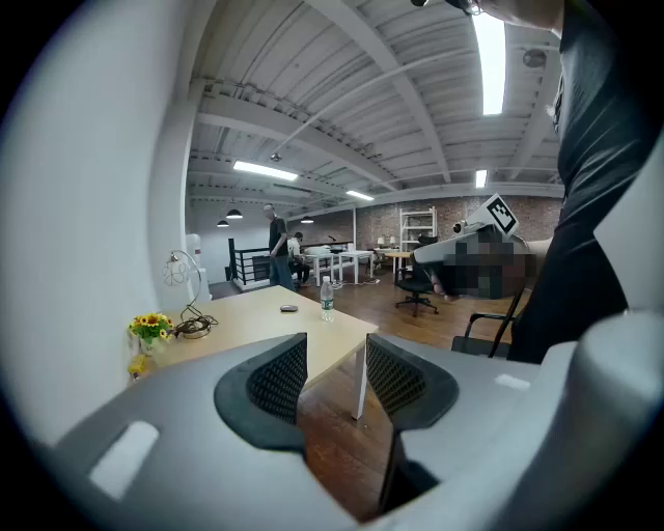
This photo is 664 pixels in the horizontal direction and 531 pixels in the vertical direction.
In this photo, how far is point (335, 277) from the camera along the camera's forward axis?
4467mm

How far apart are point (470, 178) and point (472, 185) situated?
8.26 inches

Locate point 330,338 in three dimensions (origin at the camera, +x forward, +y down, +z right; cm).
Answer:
(62.7, 32.2, -2.0)

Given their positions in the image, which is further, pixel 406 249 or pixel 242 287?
pixel 406 249

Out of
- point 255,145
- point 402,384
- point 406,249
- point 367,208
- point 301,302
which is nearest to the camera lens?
point 402,384

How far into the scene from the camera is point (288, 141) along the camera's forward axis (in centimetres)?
190.7

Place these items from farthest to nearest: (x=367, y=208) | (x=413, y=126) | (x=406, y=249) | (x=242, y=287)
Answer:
(x=367, y=208), (x=406, y=249), (x=242, y=287), (x=413, y=126)

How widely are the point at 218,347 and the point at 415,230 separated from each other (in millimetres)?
5220

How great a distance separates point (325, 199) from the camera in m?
5.387

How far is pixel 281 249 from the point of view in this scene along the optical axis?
7.670 ft

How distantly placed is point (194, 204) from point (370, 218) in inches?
243.84

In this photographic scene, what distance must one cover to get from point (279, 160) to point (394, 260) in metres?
4.040

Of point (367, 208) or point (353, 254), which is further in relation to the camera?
point (367, 208)

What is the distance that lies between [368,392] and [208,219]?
633.7 cm

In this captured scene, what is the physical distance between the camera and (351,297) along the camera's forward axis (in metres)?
3.073

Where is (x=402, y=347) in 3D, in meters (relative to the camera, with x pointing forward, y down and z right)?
(0.072, 0.044, 0.035)

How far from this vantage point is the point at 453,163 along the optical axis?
8.660 ft

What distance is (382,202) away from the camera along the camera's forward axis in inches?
202.26

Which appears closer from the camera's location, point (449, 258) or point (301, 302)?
point (449, 258)

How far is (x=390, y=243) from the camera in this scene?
4.929 metres

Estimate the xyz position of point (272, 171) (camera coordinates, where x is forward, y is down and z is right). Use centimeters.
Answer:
(234.7, -155.6, -106.8)

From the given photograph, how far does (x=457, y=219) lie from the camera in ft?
12.379

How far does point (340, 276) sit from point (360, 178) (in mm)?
2851
